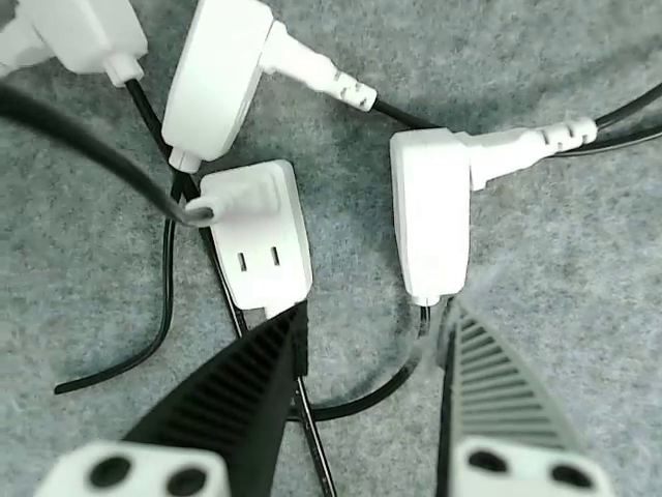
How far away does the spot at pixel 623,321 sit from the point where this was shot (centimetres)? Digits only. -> 16.9
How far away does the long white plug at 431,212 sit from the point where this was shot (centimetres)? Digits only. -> 13.7
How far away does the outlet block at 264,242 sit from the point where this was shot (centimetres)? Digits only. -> 15.6
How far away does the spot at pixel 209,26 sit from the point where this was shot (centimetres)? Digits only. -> 13.2
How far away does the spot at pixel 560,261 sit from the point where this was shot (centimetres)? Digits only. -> 16.7
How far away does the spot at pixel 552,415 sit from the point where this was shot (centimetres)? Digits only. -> 8.5
